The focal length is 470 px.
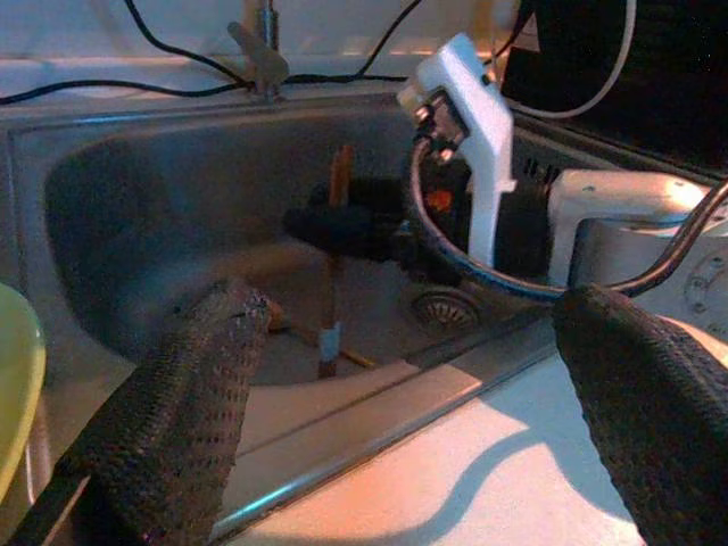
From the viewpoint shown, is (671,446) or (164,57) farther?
(164,57)

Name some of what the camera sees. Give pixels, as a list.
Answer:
- chopsticks (333,273)

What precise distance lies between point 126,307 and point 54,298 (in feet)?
0.705

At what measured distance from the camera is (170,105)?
0.480 metres

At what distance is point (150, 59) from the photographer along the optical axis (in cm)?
47.8

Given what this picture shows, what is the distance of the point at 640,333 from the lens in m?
0.075

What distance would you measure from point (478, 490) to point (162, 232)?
1.322ft

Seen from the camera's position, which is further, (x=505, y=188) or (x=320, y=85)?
(x=320, y=85)

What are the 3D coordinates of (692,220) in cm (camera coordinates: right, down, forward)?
(12.3, -2.0, 17.3)

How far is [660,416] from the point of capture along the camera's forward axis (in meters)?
0.067

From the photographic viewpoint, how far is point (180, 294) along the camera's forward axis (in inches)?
18.77

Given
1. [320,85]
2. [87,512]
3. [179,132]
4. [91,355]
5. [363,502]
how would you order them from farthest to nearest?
[320,85] → [179,132] → [91,355] → [363,502] → [87,512]

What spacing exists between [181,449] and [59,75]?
517 mm

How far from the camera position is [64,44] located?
1.441 feet

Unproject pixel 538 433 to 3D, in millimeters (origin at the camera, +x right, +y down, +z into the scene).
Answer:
(68, 63, 182)

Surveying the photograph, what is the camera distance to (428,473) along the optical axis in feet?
0.537

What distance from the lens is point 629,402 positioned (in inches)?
2.94

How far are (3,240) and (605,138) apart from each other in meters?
0.556
